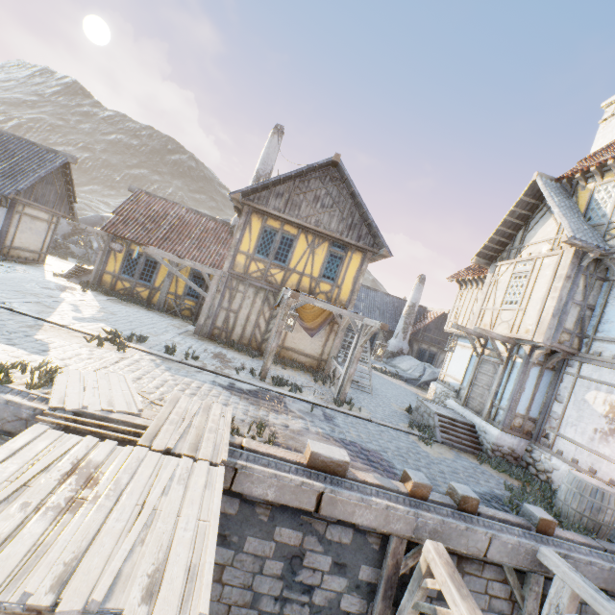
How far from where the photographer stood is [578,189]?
1048 centimetres

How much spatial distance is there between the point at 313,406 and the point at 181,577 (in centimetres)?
607

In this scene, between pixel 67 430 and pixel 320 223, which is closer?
pixel 67 430

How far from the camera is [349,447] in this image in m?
7.06

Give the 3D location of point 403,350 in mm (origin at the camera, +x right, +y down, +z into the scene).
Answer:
(7555, 3379, 24297)

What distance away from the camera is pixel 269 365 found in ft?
32.2

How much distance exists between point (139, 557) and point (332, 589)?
3.94 meters

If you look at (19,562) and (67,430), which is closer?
(19,562)

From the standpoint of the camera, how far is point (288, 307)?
930 centimetres

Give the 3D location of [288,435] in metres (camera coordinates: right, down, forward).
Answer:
(-0.40, 2.74, 6.57)

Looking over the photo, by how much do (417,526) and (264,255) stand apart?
10.7m

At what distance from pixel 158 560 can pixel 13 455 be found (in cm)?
204

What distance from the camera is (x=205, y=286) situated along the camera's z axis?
51.6ft

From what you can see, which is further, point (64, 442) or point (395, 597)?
point (395, 597)

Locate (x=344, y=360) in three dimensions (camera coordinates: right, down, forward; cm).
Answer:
(226, 326, 1878)

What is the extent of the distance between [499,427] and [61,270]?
22528mm

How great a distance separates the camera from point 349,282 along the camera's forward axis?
1370 centimetres

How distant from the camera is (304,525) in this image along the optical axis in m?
5.12

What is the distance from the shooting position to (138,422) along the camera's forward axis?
4738 mm

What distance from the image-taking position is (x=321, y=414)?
860 cm

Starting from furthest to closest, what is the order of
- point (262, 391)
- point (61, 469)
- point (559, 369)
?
1. point (559, 369)
2. point (262, 391)
3. point (61, 469)

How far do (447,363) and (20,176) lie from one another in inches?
930

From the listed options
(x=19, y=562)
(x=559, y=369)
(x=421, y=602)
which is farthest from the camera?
(x=559, y=369)
